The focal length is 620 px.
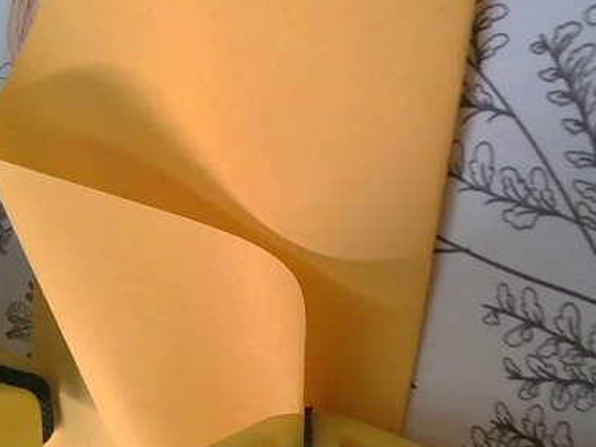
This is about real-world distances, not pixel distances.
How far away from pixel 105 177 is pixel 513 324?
7.8cm

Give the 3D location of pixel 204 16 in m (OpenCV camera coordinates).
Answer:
(-0.015, -0.032, 0.096)

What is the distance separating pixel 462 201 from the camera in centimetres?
7.7

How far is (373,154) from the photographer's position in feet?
0.271

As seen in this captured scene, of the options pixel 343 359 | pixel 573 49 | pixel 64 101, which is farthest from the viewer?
pixel 64 101

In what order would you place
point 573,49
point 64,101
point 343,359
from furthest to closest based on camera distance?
point 64,101 > point 343,359 > point 573,49

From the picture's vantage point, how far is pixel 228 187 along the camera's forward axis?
97 mm

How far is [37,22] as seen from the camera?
124 mm

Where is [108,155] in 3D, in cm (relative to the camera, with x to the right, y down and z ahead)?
(-3.6, -1.3, 11.5)

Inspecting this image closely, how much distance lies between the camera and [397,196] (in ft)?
0.269

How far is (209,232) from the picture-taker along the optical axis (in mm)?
101

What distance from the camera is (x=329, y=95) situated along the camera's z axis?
0.084m

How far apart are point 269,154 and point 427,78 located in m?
0.026

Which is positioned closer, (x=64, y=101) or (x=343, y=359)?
(x=343, y=359)

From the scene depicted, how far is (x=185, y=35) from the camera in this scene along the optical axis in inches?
3.90

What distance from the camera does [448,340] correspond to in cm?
8.1

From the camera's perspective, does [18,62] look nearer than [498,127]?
No

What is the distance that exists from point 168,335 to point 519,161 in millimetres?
67

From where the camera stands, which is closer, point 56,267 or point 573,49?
point 573,49

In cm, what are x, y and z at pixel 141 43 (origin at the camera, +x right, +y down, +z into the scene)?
(-2.7, -3.1, 10.6)

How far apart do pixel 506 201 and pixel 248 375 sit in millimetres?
50

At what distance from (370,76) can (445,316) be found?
0.033 metres
